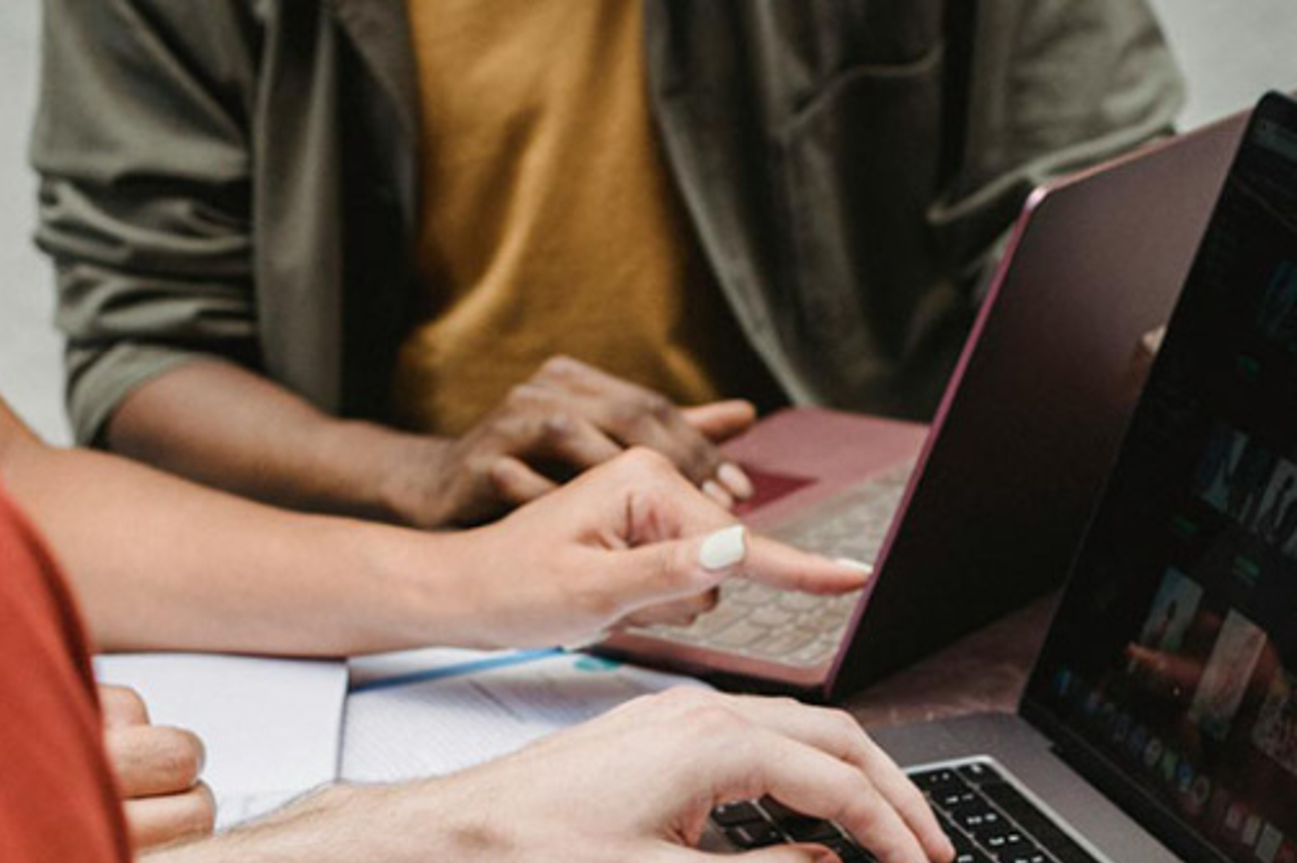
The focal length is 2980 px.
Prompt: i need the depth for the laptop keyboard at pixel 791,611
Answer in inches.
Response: 53.9 inches

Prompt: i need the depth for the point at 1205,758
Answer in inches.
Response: 44.3 inches

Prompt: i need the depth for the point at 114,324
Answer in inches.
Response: 68.9 inches

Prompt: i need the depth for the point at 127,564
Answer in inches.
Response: 55.7 inches

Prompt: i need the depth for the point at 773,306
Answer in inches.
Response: 70.1 inches

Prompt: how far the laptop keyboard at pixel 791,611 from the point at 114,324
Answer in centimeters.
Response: 54.7 centimeters

